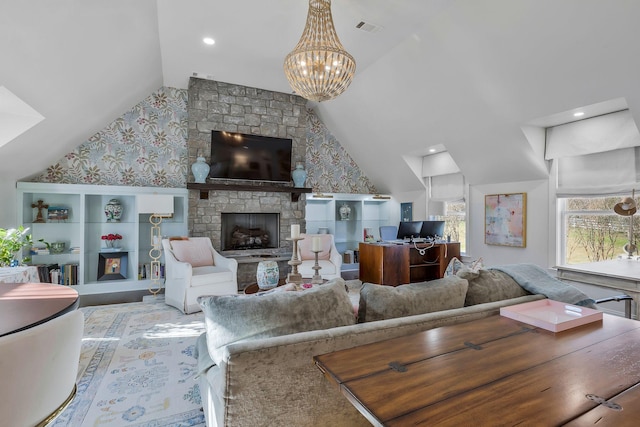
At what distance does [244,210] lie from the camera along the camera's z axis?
5258 millimetres

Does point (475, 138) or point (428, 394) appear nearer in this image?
point (428, 394)

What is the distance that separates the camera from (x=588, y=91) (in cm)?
313

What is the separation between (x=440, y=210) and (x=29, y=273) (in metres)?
5.79

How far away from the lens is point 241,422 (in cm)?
113

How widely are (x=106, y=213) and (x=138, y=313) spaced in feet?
5.76

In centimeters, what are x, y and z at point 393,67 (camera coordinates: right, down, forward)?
(97, -194, 424)

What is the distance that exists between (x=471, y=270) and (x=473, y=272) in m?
0.02

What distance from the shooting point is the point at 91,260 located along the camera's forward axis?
4.61 metres

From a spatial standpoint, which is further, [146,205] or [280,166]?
[280,166]

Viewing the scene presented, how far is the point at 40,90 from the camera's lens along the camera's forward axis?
114 inches

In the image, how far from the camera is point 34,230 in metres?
4.34

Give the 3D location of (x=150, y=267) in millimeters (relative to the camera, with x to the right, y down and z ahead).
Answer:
(-2516, 802, 4746)

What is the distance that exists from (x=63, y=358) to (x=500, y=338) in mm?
1574

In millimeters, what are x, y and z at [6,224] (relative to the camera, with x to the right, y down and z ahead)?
(-3729, 131, 3803)

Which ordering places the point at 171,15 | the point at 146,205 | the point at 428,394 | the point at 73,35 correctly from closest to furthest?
the point at 428,394, the point at 73,35, the point at 171,15, the point at 146,205

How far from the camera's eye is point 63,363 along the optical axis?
1.15 m

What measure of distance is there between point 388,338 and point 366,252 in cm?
367

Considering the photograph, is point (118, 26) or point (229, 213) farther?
point (229, 213)

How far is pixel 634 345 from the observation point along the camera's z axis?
109 cm

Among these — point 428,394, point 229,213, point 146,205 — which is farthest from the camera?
point 229,213

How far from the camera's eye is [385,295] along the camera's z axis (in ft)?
4.97

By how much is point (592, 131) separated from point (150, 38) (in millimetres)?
5077
